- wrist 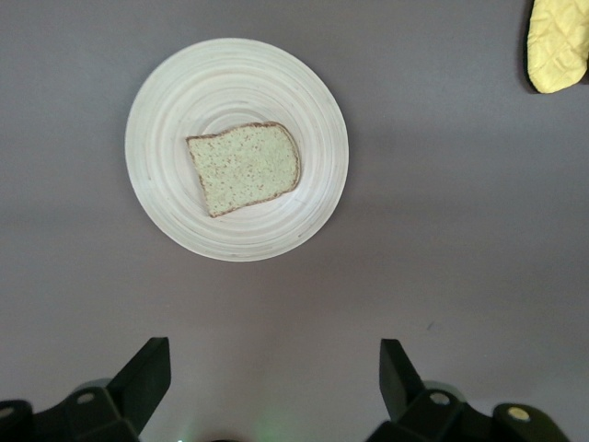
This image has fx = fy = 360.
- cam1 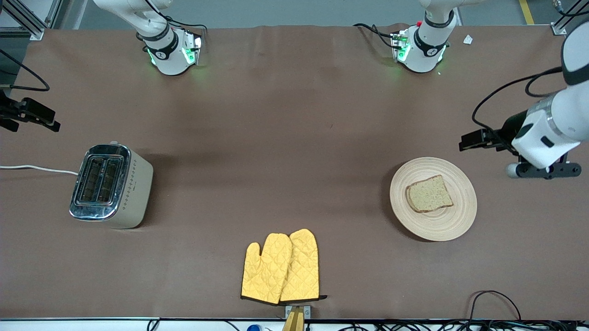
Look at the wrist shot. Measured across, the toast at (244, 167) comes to 146 mm.
